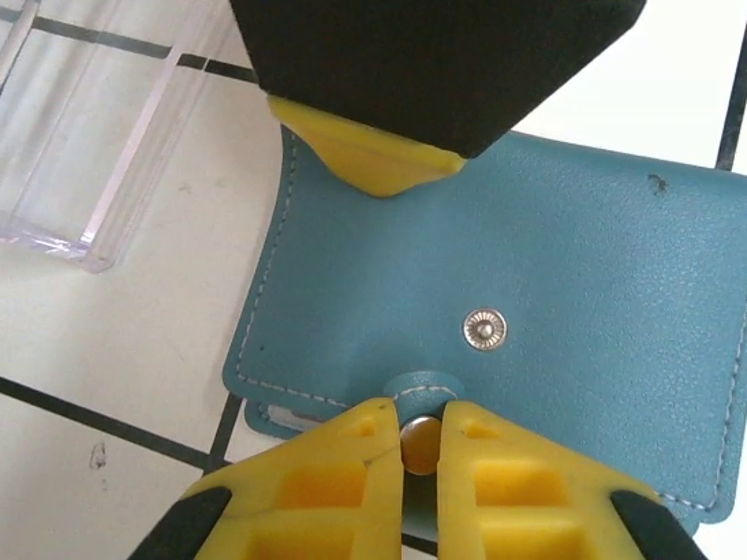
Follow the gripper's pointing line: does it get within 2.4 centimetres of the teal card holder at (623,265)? no
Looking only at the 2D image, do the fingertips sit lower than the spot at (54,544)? no
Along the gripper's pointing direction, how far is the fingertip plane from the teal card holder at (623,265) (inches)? 1.1 inches
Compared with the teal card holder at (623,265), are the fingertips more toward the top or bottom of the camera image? bottom
